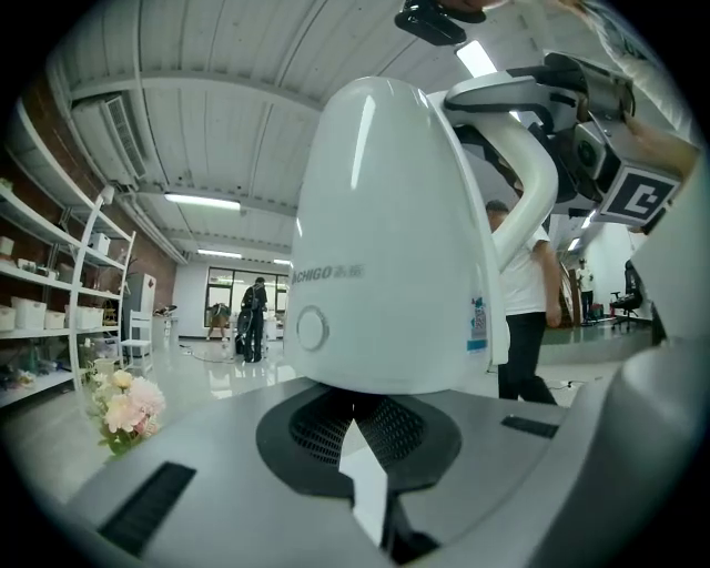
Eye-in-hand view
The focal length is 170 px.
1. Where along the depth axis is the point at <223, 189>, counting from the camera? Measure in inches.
Looks like 84.0 inches.
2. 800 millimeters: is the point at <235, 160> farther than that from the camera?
yes
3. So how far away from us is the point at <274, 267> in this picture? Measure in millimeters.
It's about 5306 millimeters away.
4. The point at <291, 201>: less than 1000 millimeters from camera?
no
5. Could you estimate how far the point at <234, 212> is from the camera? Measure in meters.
The camera is 2.810 meters from the point at <234, 212>.
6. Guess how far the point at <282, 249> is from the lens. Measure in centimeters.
It's roughly 465.2 centimeters from the lens.
